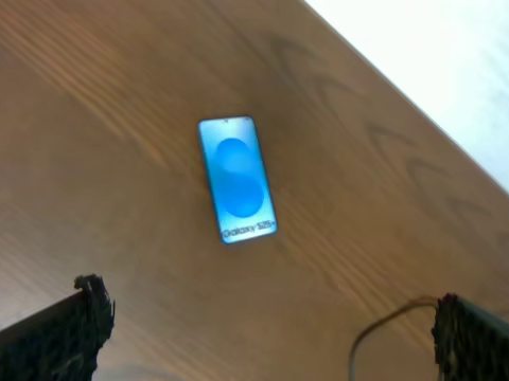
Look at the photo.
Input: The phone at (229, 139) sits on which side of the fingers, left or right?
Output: left
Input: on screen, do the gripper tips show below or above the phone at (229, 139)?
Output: below
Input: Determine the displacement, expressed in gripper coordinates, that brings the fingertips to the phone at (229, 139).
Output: 0.056m to the left, 0.062m down and 0.352m forward
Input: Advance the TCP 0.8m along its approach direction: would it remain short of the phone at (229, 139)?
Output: no
